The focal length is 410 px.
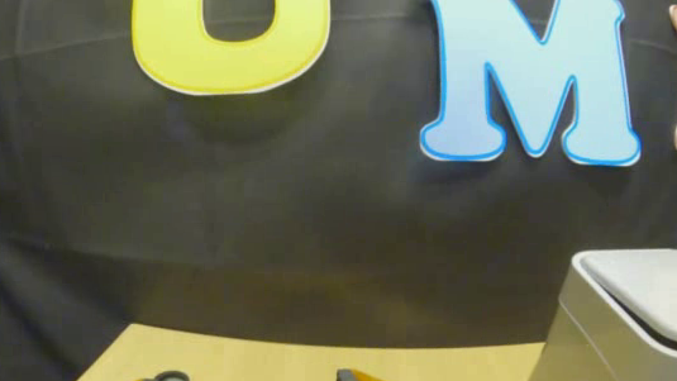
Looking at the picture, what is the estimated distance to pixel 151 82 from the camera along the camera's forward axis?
559 millimetres

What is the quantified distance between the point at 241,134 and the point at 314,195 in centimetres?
15.2

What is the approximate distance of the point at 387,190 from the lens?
0.616 meters

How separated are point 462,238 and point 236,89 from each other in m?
0.440

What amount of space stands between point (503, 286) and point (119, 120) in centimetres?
72.1

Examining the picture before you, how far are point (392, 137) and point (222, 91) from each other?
0.264 meters

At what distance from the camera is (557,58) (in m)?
0.556

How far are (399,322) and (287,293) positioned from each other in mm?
206

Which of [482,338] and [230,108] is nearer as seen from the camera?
[230,108]

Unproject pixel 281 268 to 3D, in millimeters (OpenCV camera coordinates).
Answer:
(-89, 144, 639)

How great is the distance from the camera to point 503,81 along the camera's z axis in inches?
22.19

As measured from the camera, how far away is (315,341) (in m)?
0.677

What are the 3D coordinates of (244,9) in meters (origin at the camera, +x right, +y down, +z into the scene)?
(-0.127, -0.314, 0.547)

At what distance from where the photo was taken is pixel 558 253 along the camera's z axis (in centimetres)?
64.7

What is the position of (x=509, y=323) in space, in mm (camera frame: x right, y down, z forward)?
(335, 272, 682)

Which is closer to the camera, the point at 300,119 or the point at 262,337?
the point at 300,119

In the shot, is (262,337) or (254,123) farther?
(262,337)

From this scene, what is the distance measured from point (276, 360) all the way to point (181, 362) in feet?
0.543

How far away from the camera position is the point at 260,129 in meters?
0.586

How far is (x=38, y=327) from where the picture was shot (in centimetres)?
64.4

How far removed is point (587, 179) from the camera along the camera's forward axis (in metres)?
0.605
